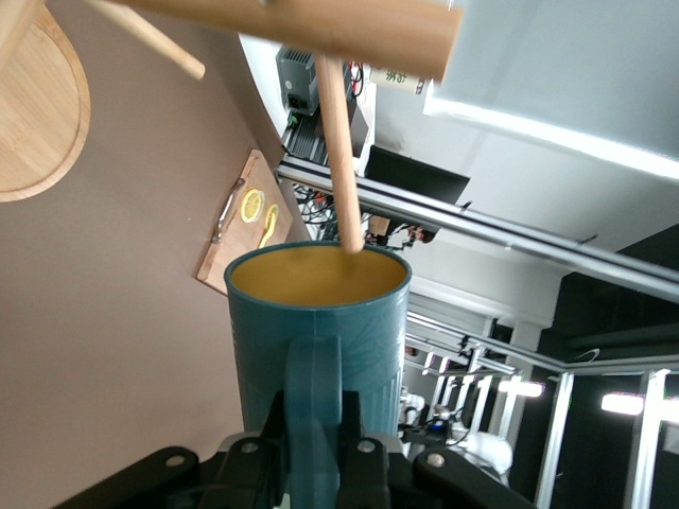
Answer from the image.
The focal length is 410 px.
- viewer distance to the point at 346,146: 0.162 metres
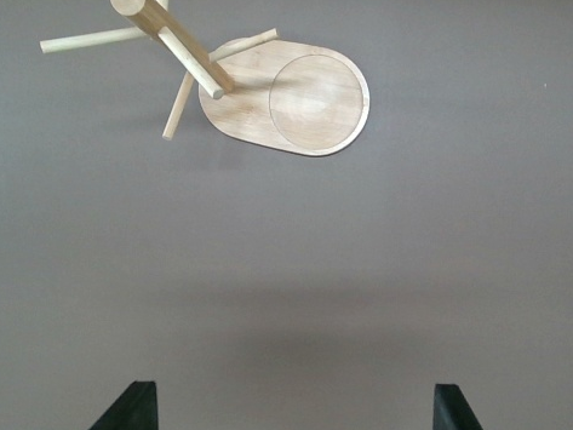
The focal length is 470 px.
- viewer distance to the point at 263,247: 0.627 metres
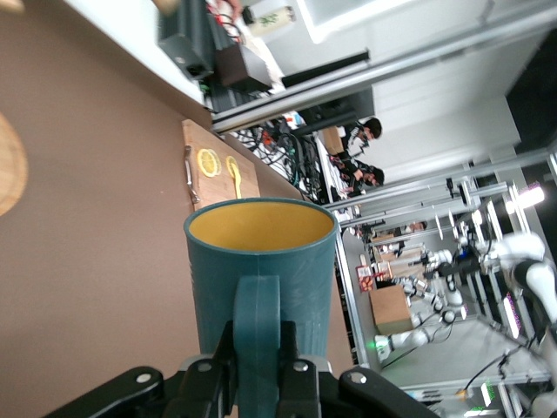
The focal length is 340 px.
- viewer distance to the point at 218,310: 0.157 metres
